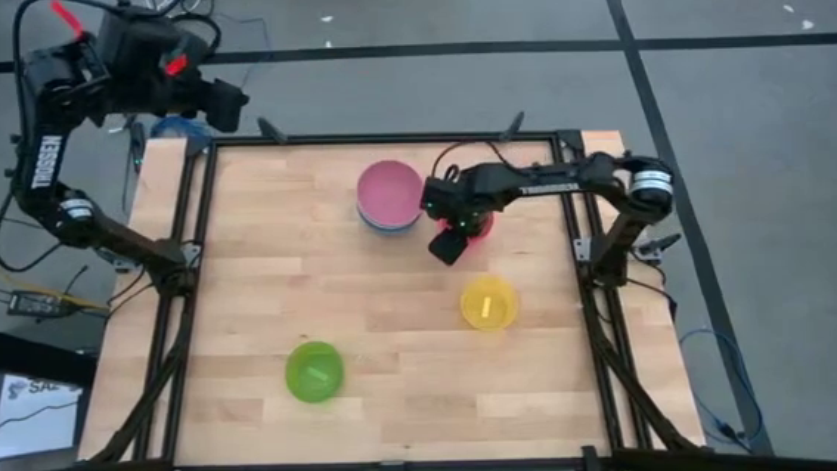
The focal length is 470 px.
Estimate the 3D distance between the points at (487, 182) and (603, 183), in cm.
17.8
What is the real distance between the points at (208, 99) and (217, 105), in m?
0.019
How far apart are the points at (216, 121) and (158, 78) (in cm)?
8.5
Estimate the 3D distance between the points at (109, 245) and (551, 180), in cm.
71.5
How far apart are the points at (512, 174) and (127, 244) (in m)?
0.654
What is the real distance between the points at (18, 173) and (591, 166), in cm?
78.0
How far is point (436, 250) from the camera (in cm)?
92.9
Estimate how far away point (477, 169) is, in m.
0.811
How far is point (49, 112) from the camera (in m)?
0.514
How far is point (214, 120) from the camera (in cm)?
61.5
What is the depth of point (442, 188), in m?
0.848
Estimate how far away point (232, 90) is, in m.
0.601
